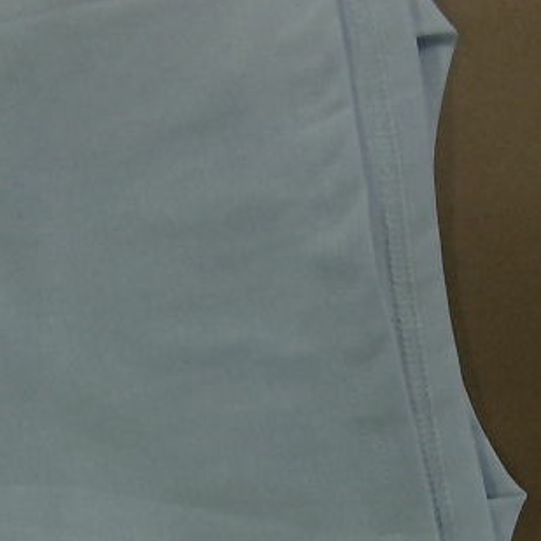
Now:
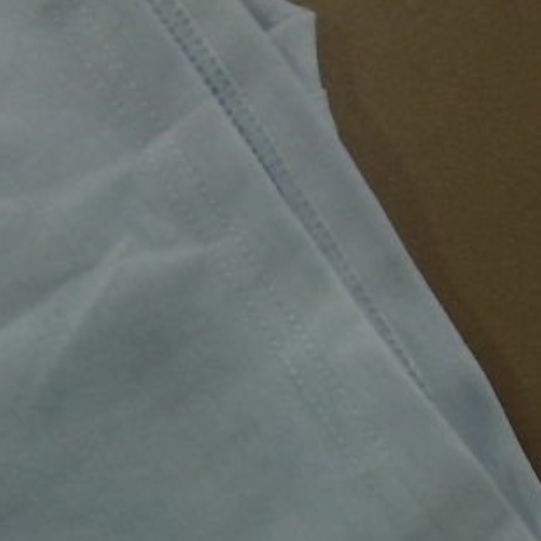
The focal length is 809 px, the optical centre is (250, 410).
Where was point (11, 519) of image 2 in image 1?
out of view
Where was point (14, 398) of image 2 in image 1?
out of view
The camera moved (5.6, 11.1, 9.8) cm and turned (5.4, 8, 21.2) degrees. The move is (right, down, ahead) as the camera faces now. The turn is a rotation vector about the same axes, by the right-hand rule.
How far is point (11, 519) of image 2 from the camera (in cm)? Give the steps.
Match in image 1: out of view, so can't triangulate
Estimated depth ≈ 17.2 cm
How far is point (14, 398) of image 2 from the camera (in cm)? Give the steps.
Match in image 1: out of view, so can't triangulate
Estimated depth ≈ 17.5 cm
